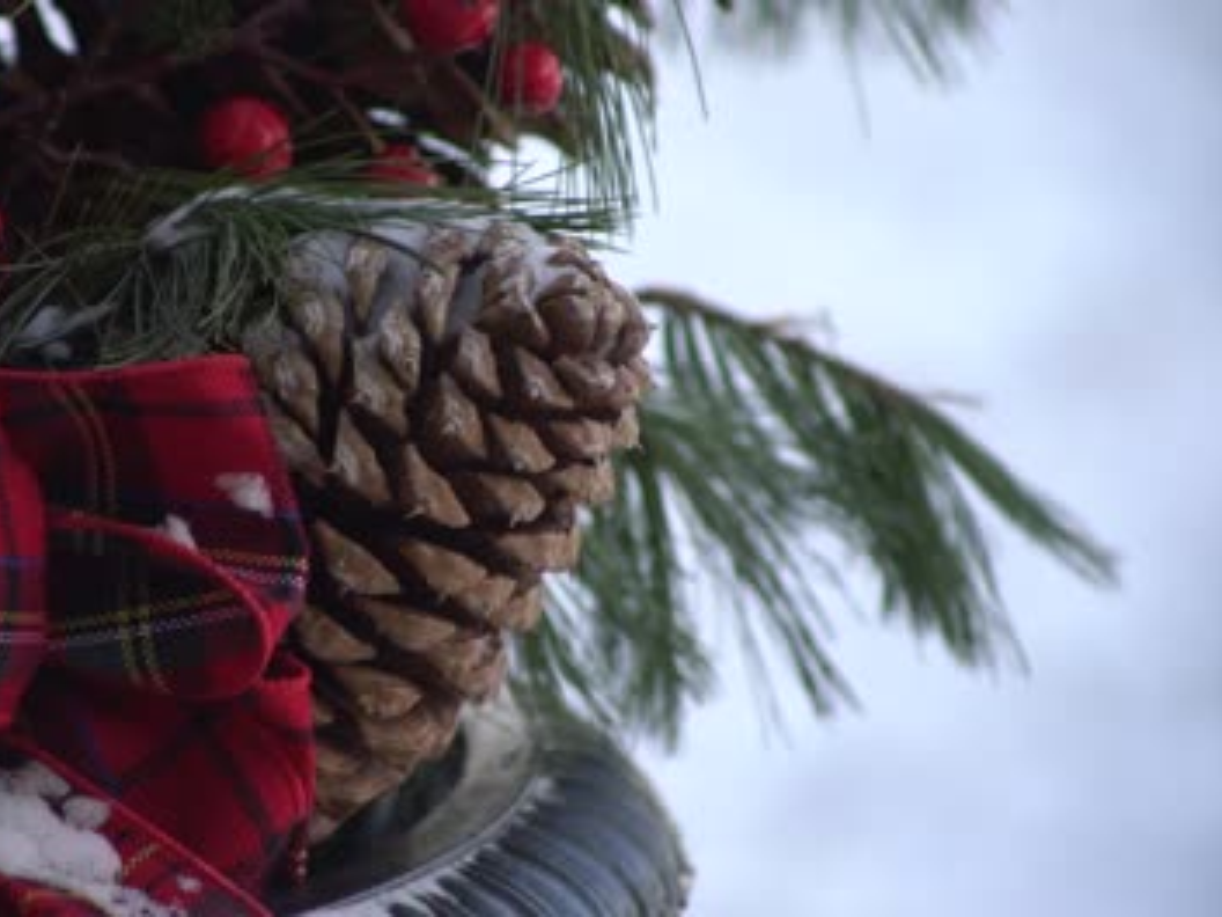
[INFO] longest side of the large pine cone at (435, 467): 0.148 m.
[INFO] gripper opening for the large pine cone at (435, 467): 0.079 m.
